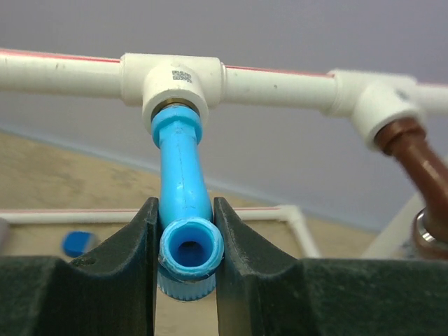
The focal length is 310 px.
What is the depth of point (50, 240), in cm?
52.3
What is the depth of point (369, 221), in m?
0.65
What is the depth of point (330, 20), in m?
0.45
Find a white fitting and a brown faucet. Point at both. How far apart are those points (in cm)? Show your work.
White fitting: at (386, 104), depth ≈ 19.2 cm
Brown faucet: at (445, 225), depth ≈ 16.2 cm
Difference across the image ≈ 7.3 cm
Depth difference = 19.2 − 16.2 = 3.0 cm
Straight-line distance = √(difference across the image² + depth difference²) = √(7.3² + 3.0²) = 7.9 cm
